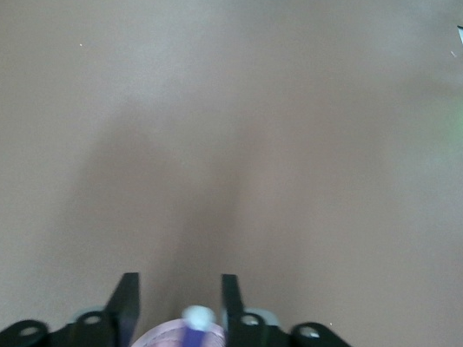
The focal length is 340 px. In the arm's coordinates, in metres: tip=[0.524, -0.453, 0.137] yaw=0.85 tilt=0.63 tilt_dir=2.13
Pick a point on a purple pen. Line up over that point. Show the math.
Purple pen: at (196, 340)
Spot straight below the gripper: (157, 320)
Error right in the picture ≈ 0.021 m
Error up in the picture ≈ -0.018 m
Picture right, in the arm's axes = (cos(yaw), sin(yaw)) = (cos(0.85), sin(0.85)) = (0.660, 0.751)
Picture up, in the arm's axes = (-sin(yaw), cos(yaw)) = (-0.751, 0.660)
Move = error right × picture right + error up × picture up = 0.021 × (0.660, 0.751) + (-0.018) × (-0.751, 0.660) = (0.027, 0.004) m
New position = tip + move = (0.524, -0.453) + (0.027, 0.004) = (0.551, -0.449) m
Length of the move = √(0.027² + 0.004²) = 0.027 m
Already lined up (within 0.02 m)? 0.027 ≥ 0.02, so no
